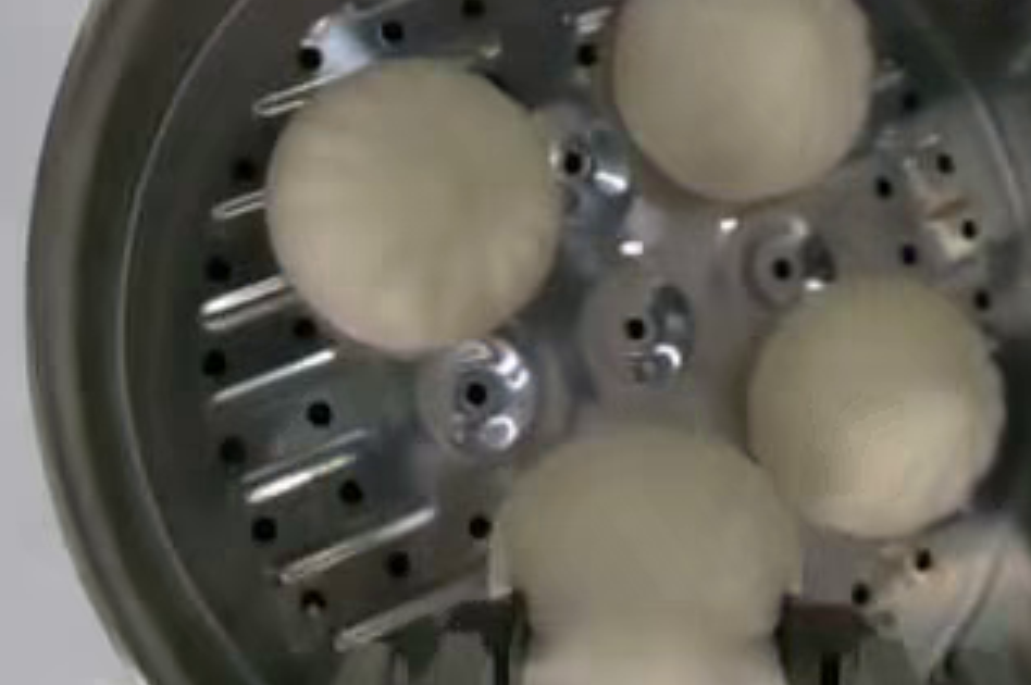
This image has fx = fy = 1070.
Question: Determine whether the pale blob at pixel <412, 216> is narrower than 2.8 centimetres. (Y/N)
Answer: N

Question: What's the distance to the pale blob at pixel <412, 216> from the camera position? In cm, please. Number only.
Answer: 25.3

